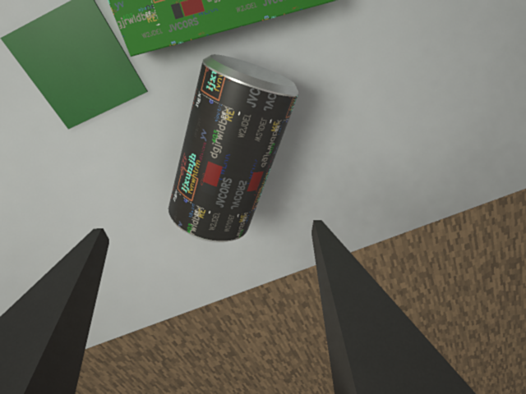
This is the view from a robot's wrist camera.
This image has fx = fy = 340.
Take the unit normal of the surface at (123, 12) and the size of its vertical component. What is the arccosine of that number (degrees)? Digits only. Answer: 0
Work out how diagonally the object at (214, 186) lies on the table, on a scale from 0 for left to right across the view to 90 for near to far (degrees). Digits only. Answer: 72
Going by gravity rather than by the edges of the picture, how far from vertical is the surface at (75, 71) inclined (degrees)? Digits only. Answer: 90
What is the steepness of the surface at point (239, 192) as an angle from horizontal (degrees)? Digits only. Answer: 22
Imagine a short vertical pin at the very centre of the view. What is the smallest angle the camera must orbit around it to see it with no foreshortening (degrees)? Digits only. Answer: 61
